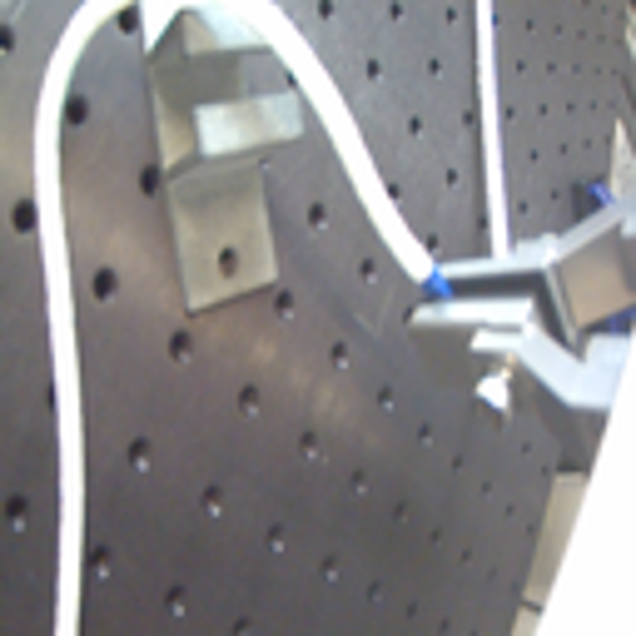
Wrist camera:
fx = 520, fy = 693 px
Input: depth of point [365, 295]
Give it in mm. Answer in JSON.
Output: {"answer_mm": 177}
Input: Camera distance of point [608, 201], in mm? Answer in JSON.
Output: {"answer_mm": 262}
Input: Tell me how far it is between point [514, 459] and point [608, 201]. Give it in mm. Answer in JSON.
Output: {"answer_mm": 125}
